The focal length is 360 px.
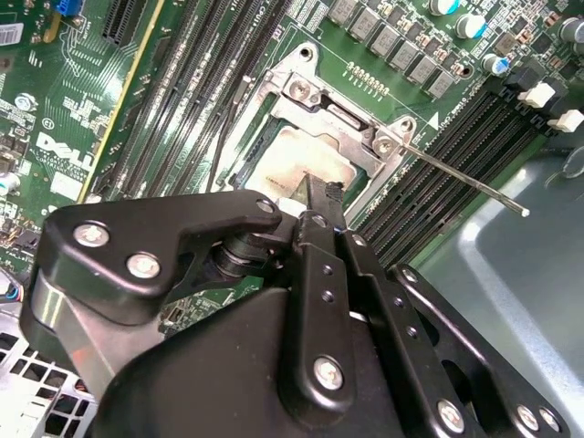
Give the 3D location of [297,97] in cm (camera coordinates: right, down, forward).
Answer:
(0.3, -5.1, 15.3)

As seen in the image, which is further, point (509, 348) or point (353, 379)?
point (509, 348)

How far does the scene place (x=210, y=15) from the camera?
0.460 feet

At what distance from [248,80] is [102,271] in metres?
0.11

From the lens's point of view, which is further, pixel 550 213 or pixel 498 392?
pixel 550 213

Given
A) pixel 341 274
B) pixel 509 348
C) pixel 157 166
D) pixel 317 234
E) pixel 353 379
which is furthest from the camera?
pixel 157 166

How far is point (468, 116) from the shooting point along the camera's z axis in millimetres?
158

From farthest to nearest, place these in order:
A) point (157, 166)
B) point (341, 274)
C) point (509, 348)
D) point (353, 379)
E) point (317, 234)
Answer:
point (157, 166)
point (509, 348)
point (317, 234)
point (341, 274)
point (353, 379)

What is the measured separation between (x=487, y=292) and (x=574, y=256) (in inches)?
1.46

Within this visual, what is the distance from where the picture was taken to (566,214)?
154mm

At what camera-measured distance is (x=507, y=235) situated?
17.4 cm

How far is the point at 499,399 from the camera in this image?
0.273 ft

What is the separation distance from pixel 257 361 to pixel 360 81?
128 millimetres

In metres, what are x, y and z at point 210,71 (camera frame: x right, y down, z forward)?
(-0.034, -0.061, 0.150)

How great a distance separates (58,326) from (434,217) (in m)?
0.17

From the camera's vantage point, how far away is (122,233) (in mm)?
74

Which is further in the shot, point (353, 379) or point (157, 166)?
point (157, 166)

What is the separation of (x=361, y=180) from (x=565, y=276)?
92 mm

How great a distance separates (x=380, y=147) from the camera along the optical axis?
0.541 feet

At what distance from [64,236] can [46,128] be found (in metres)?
0.13

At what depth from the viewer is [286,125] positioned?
159mm

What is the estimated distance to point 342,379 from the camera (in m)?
0.06

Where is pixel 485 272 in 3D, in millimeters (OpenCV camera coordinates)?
(94, 27, 172)
